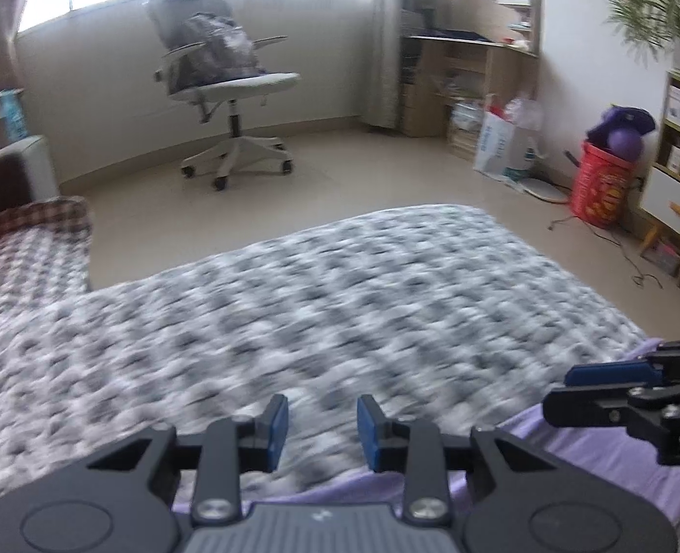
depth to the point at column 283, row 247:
33.3 centimetres
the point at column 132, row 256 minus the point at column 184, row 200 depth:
-33.4 centimetres
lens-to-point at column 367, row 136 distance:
224.5 centimetres
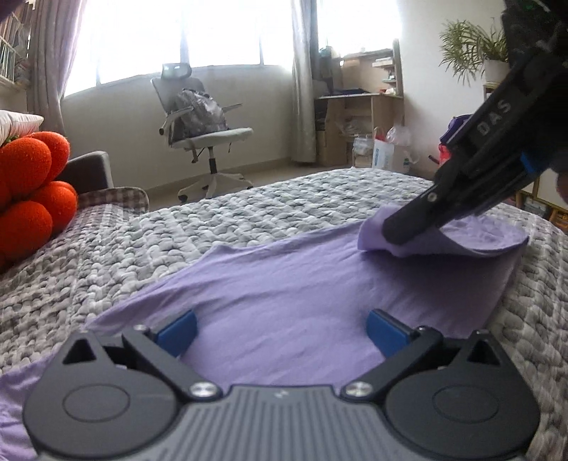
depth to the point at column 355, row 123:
231.1 centimetres
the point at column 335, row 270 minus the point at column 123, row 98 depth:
-142.2 centimetres
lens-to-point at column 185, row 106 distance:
153.1 centimetres
